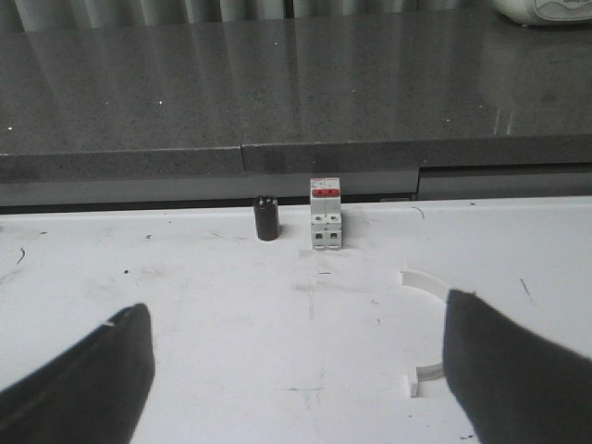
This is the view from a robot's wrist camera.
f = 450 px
Tell me if the breaker located at (x=325, y=214) is further right than the fingers. Yes.
How far is it, along the gripper's heading, from the fingertips to the cylinder located at (x=266, y=217)? Roughly is fine. About 411 mm.
In this wrist-cam shot, is the cylinder located at (x=266, y=217) on the left or the right side of the fingers? It's left for the cylinder located at (x=266, y=217).
